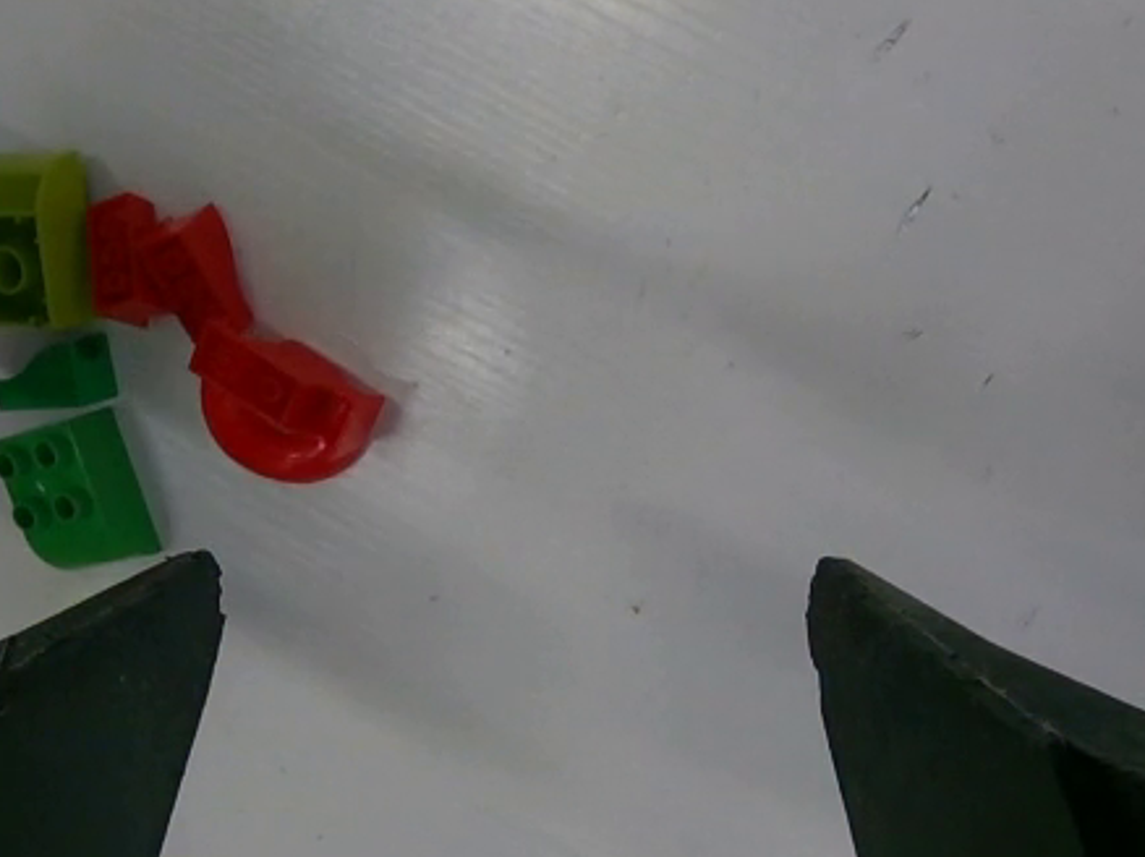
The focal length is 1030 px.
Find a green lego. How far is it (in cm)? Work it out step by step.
Position in the image: (82, 510)
Endpoints: (49, 427), (97, 563)
Apparent size = sqrt((97 - 49)**2 + (563 - 427)**2) = 144 px
True size ~ 4.3 cm
Depth = focal length * true size / apparent size = 1030 * 4.3 / 144 = 30.8 cm
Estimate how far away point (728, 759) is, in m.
0.280
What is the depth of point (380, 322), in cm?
27.6
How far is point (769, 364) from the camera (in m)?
0.248
